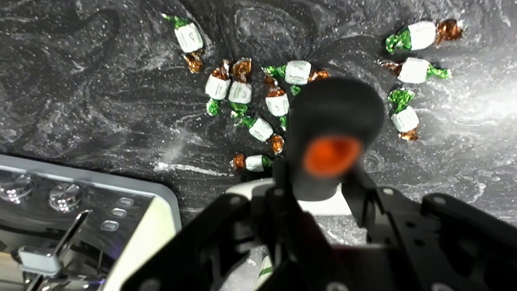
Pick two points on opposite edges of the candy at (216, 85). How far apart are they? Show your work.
True span ≈ 2.1 cm
Edge pixels: (206, 82), (227, 90)
Apparent span = √((227 - 206)² + (90 - 82)²) = 22 px
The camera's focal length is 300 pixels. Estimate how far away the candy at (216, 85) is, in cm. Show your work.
Depth = focal length × true span / apparent span = 300 × 2.1 / 22 = 28.6 cm
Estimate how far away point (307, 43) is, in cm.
26.4
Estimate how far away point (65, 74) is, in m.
0.31
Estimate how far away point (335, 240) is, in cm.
40.7
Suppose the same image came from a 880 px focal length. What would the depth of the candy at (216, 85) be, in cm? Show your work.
Depth = focal length × true span / apparent span = 880 × 2.1 / 22 = 84.0 cm
